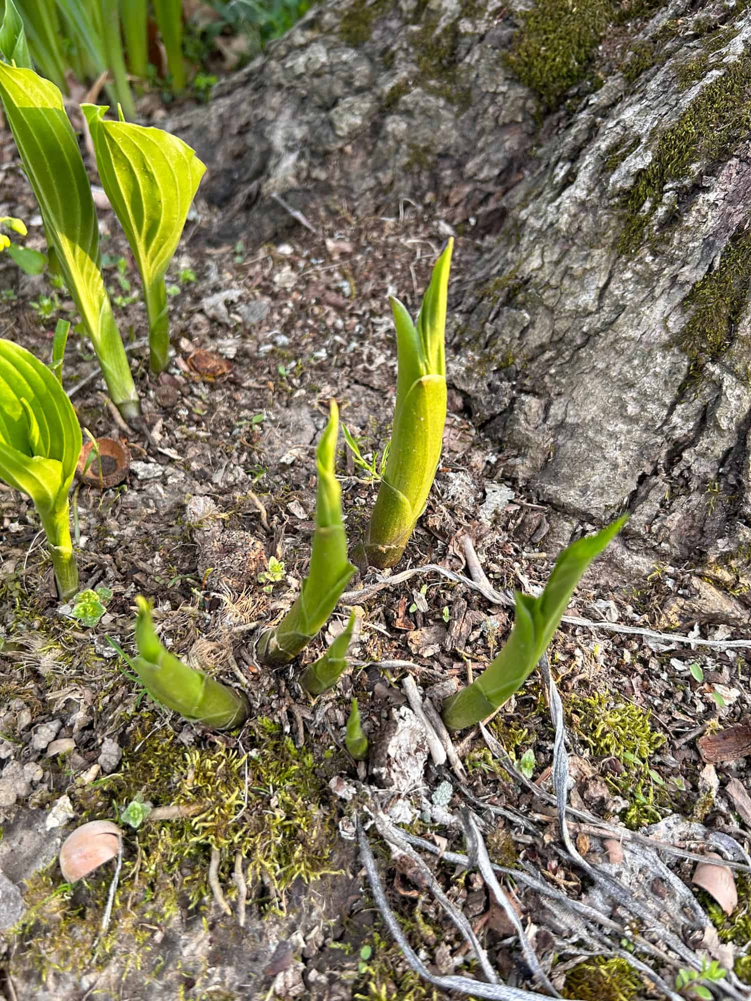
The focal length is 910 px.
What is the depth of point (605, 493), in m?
0.41
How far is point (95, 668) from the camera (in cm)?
36.7
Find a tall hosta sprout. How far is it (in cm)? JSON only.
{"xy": [411, 420], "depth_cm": 32.3}
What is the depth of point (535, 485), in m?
0.42
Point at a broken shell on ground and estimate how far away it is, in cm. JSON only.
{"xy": [89, 848], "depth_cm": 32.0}
